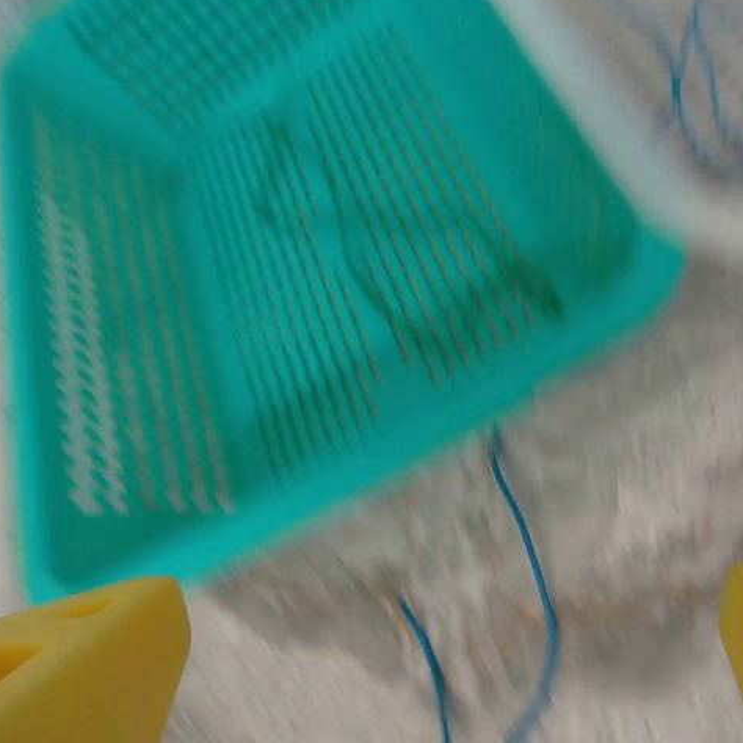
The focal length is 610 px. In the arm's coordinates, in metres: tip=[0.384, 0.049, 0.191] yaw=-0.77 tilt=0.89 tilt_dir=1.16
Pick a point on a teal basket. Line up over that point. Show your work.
Teal basket: pixel (312, 224)
Going straight down, the gripper lands at: (628, 599)
Error right in the picture ≈ -0.154 m
Error up in the picture ≈ 0.210 m
Picture right, in the arm's axes = (cos(yaw), sin(yaw)) = (cos(-0.77), sin(-0.77)) = (0.718, -0.696)
Picture up, in the arm's axes = (-sin(yaw), cos(yaw)) = (0.696, 0.718)
Move = error right × picture right + error up × picture up = -0.154 × (0.718, -0.696) + 0.210 × (0.696, 0.718) = (0.036, 0.258) m
Target = tip + move = (0.384, 0.049) + (0.036, 0.258) = (0.420, 0.307) m
Length of the move = √(0.036² + 0.258²) = 0.260 m
Lined up already (within 0.02 m)? 0.260 ≥ 0.02, so no
